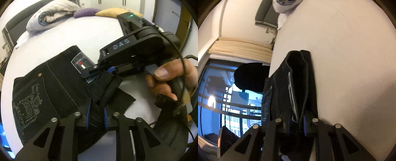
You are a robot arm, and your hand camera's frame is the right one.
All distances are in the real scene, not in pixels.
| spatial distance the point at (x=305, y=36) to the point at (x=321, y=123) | 23.3 centimetres |
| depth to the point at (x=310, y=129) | 7.2 centimetres |
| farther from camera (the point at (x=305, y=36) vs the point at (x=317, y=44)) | the point at (x=305, y=36) |
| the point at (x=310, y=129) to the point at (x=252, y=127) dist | 6.5 centimetres |
